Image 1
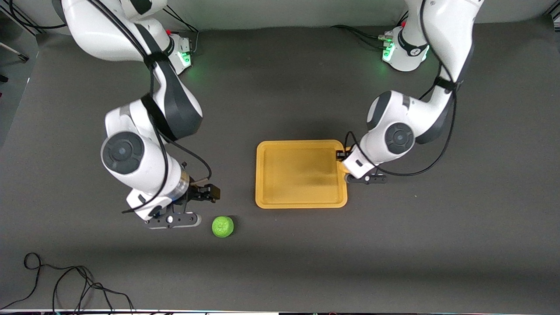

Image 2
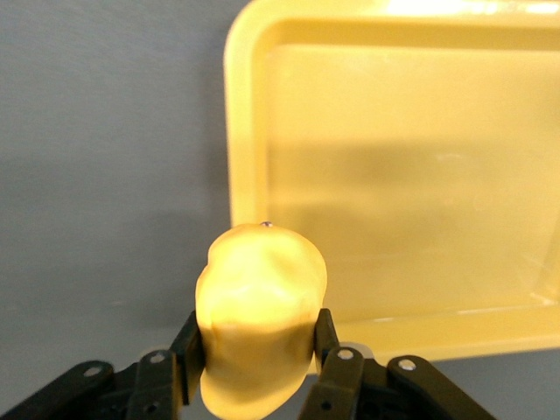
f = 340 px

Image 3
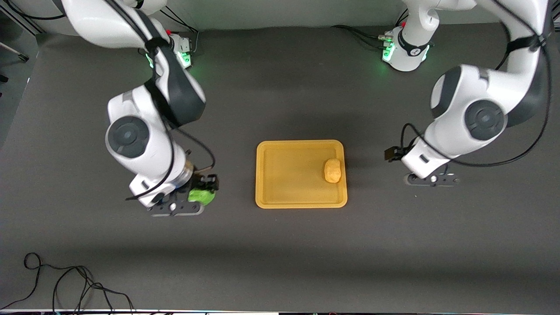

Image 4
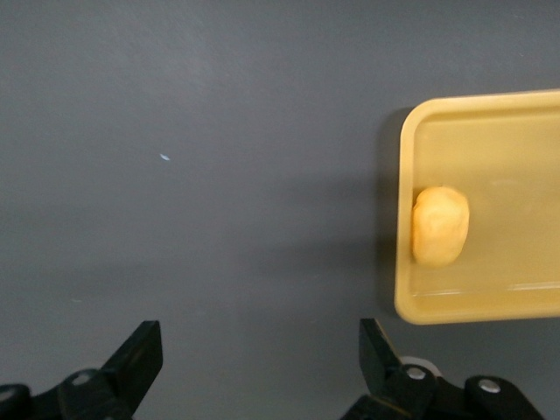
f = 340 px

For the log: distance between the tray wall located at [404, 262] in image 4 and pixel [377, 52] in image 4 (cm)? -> 23.5 cm
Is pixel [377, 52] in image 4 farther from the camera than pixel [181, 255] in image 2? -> yep
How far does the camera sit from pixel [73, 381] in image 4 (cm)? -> 10.3 cm
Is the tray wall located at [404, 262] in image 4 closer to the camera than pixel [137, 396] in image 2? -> nope
